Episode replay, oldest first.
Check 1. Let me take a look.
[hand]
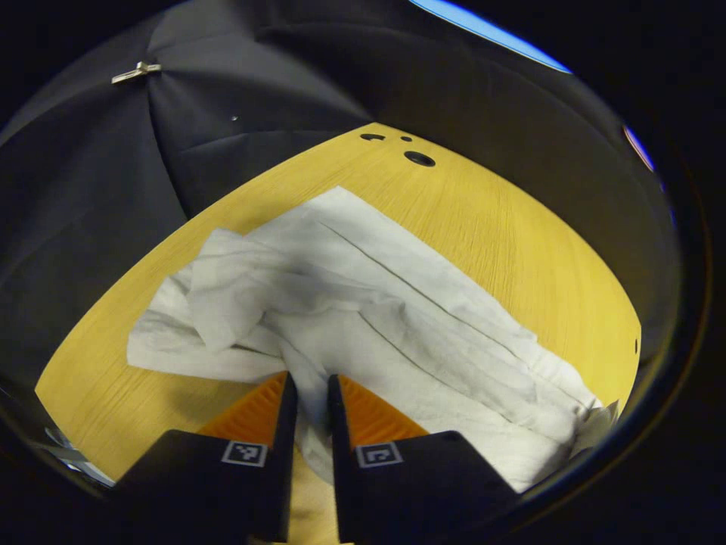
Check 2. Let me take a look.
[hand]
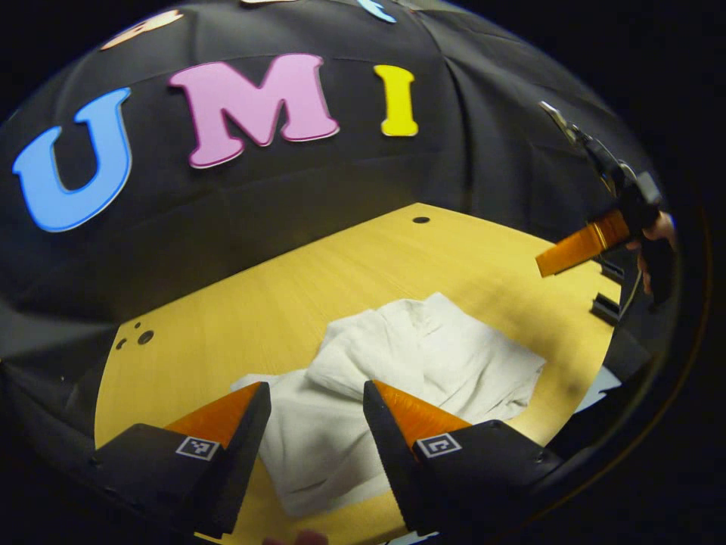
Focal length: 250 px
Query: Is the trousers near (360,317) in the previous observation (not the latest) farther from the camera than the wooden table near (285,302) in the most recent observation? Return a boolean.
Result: False
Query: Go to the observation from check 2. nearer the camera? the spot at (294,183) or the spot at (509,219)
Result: The spot at (294,183).
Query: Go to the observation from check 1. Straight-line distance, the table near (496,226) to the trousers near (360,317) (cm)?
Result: 25cm.
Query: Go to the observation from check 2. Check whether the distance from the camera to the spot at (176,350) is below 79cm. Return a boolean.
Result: True
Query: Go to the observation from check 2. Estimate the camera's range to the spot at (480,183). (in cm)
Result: 72cm.
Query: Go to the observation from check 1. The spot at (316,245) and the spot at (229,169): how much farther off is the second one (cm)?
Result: 21cm.
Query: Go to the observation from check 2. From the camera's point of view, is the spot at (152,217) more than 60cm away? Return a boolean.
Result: False
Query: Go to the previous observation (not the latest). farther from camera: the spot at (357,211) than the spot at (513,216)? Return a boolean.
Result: False
